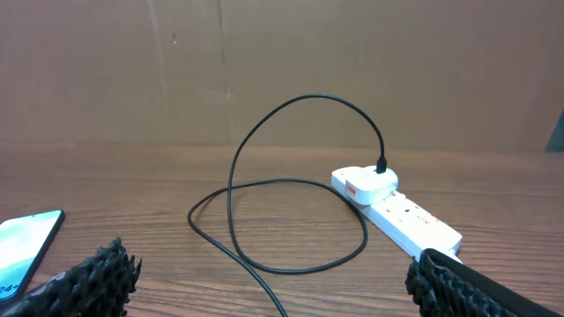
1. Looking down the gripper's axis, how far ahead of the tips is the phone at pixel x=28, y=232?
227 millimeters
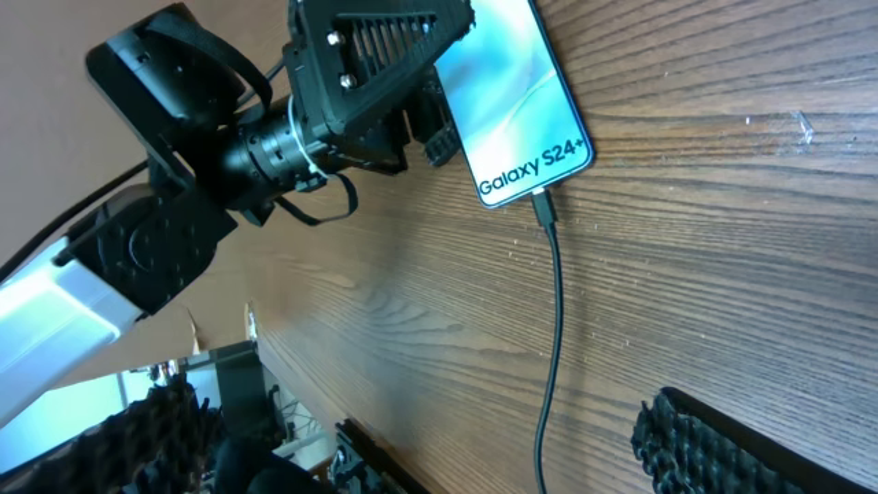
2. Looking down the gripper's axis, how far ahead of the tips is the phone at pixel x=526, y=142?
213 millimeters
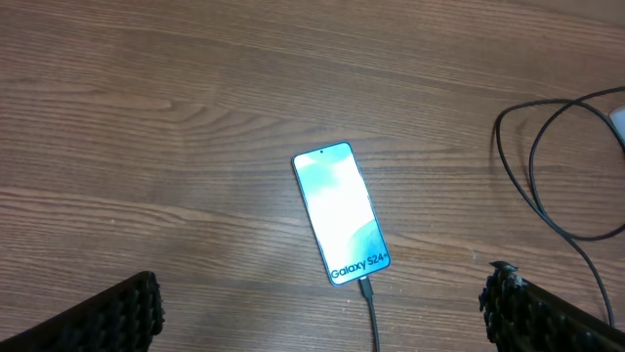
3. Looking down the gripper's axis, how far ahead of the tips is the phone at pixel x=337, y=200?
253 millimeters
